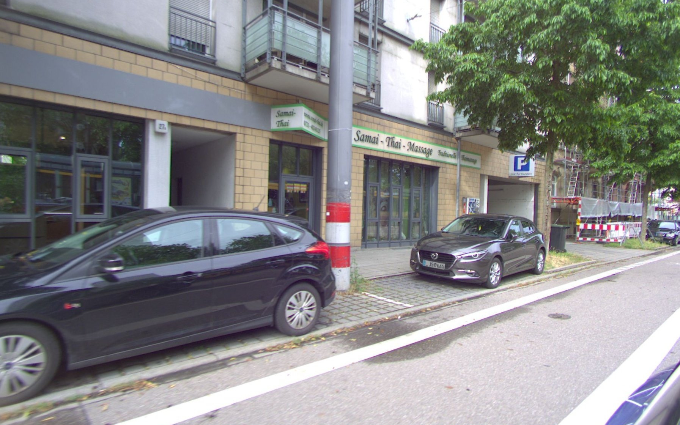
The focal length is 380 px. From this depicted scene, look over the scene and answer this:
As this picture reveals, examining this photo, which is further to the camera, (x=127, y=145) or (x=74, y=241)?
(x=127, y=145)

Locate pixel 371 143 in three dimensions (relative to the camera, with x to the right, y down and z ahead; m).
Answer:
(1.00, -2.11, 11.97)

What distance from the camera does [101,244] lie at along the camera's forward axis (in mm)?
3262

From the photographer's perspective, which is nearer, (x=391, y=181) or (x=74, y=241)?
(x=74, y=241)

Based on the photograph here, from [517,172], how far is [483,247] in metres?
12.4

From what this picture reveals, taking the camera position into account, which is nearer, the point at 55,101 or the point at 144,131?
the point at 55,101

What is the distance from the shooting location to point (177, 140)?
34.5ft

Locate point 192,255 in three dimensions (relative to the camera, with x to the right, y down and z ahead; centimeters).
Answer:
(-145, 41, 369)

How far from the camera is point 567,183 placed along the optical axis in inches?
919

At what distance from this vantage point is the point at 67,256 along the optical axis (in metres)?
3.18

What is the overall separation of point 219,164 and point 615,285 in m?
9.62

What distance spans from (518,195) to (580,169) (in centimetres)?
529

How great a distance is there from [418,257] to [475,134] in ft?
27.9

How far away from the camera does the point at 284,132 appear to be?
32.4ft

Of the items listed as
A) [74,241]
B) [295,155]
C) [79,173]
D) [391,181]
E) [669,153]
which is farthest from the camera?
[669,153]

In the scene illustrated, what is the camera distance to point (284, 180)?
10.4 m

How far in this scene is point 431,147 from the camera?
46.1 ft

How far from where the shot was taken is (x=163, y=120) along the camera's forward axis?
25.9 feet

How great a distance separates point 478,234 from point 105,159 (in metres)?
7.94

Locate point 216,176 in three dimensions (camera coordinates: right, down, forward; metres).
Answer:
(-3.27, -0.92, 9.94)

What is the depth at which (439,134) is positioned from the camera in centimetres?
1446

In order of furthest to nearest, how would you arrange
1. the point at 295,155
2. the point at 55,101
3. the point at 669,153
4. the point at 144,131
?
the point at 669,153 → the point at 295,155 → the point at 144,131 → the point at 55,101

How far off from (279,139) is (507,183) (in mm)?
16901
